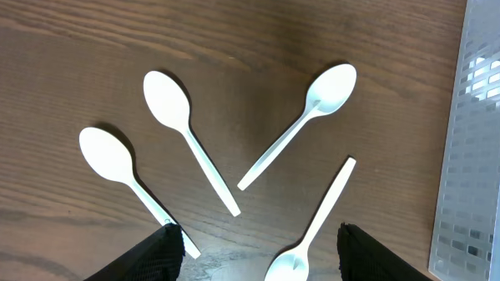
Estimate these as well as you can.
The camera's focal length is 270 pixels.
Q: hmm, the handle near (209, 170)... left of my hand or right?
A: left
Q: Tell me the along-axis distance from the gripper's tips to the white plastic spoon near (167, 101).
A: 19.4 cm
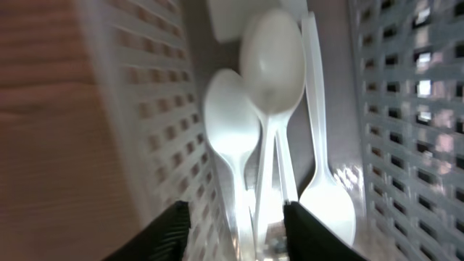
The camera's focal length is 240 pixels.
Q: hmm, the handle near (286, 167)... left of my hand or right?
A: right
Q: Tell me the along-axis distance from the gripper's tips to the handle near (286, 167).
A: 6.9 cm
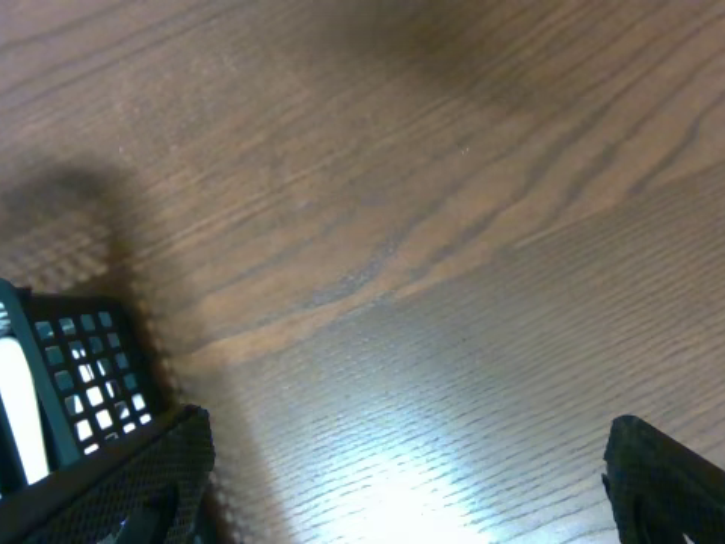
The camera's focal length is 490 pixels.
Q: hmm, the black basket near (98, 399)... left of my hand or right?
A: left
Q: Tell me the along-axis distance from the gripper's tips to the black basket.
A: 11.8 cm
